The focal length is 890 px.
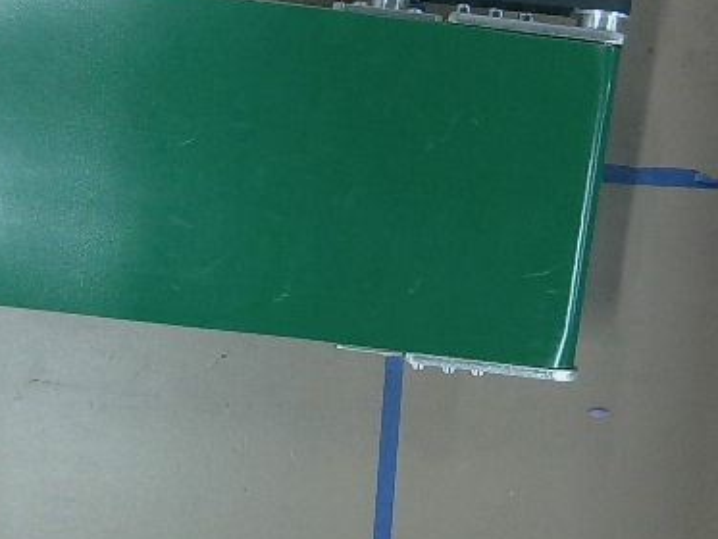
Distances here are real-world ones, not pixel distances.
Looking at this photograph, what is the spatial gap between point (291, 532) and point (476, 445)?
0.371 feet

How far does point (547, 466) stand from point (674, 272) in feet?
0.418

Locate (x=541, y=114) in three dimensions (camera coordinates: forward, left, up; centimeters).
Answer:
(39.4, -8.2, 6.9)

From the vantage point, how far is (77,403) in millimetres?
487

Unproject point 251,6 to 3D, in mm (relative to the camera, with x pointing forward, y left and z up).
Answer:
(389, 47, 115)

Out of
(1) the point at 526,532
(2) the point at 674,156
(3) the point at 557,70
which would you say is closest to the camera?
(3) the point at 557,70

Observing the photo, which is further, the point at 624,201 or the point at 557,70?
the point at 624,201

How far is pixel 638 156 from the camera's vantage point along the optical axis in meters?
0.465

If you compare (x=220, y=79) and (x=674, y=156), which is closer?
(x=220, y=79)

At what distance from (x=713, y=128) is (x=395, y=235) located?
0.190 meters

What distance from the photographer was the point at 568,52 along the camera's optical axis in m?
0.389

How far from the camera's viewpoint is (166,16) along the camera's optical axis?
0.391m

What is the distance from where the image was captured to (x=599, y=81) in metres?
0.392

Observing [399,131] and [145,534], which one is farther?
[145,534]

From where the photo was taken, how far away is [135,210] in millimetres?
403

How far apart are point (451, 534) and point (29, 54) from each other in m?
0.328

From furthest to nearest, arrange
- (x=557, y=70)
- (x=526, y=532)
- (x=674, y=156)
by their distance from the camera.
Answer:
(x=526, y=532)
(x=674, y=156)
(x=557, y=70)

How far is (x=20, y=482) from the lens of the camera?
49.5 cm

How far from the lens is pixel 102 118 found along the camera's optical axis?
15.69 inches

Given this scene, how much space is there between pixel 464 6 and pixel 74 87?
17.7cm

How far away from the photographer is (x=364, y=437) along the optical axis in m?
0.489

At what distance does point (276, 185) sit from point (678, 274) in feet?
0.740

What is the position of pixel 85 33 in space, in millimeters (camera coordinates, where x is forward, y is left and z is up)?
(393, 120, 104)
